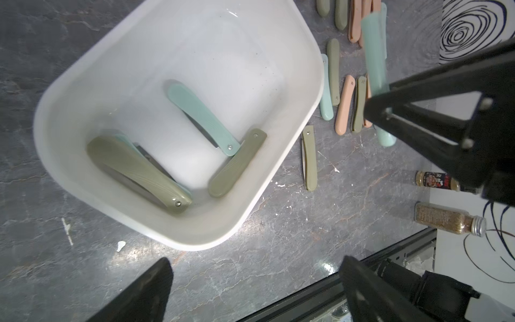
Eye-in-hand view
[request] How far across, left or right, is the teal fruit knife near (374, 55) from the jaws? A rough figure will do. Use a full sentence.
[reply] The sideways correction needed to align the end effector with the teal fruit knife near (374, 55) is 8 centimetres to the right.
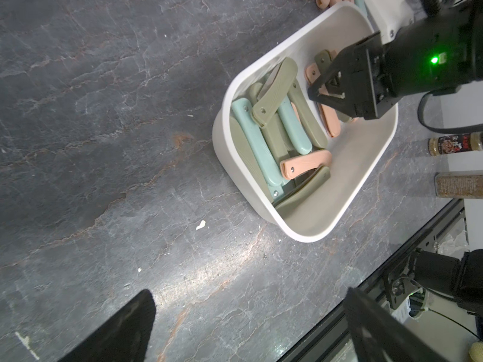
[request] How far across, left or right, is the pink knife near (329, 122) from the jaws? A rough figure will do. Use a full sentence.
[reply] The sideways correction needed to align the end effector with the pink knife near (329, 122) is 12 centimetres to the right.
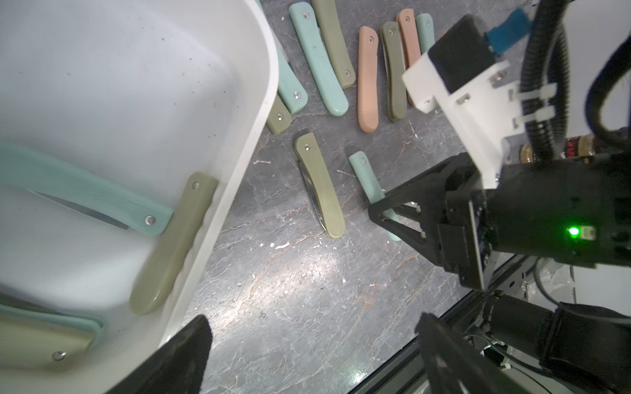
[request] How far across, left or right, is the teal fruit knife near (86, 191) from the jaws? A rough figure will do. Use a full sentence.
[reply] The sideways correction needed to align the end effector with the teal fruit knife near (86, 191) is 15 centimetres to the left.
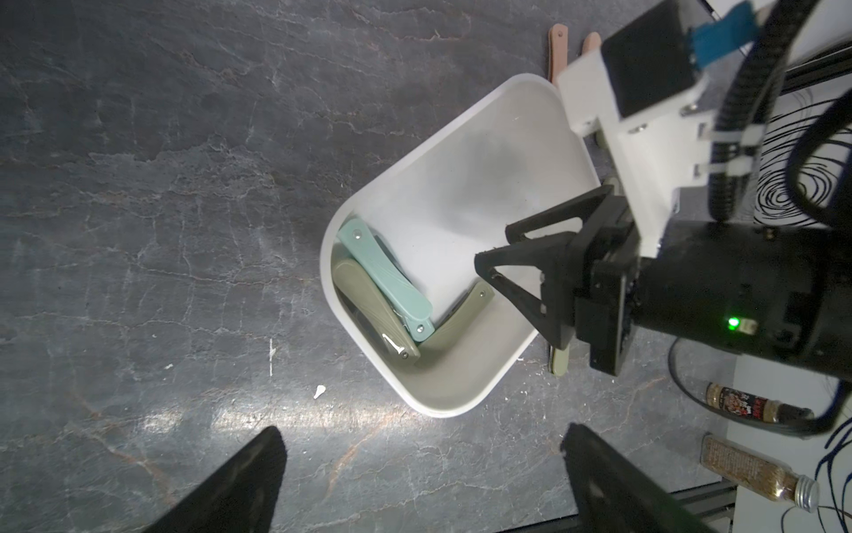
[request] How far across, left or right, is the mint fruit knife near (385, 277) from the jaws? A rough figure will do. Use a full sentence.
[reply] The sideways correction needed to align the end effector with the mint fruit knife near (385, 277) is 3 centimetres to the left.
